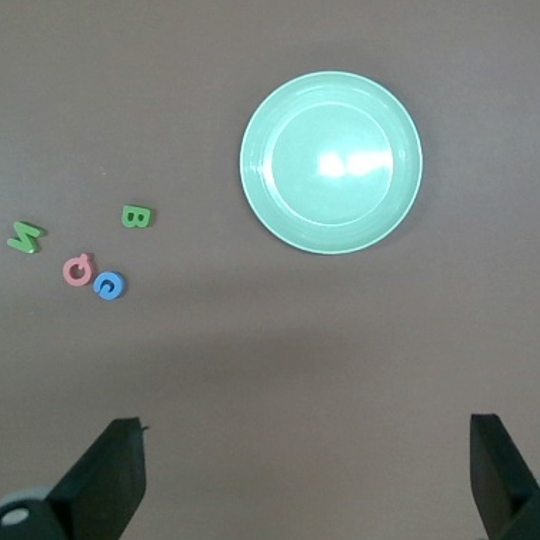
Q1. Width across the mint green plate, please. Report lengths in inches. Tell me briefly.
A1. About 7.8 in, judging by the image.

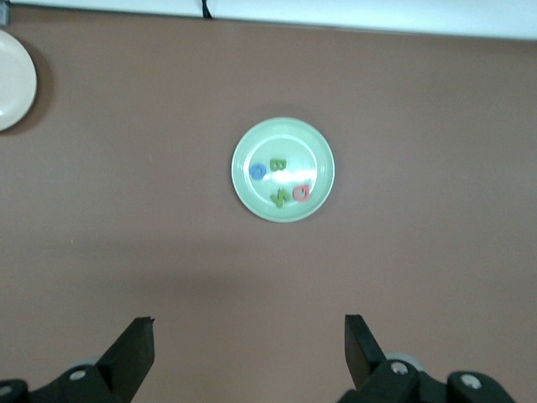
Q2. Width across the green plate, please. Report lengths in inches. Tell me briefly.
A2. About 7.8 in, judging by the image.

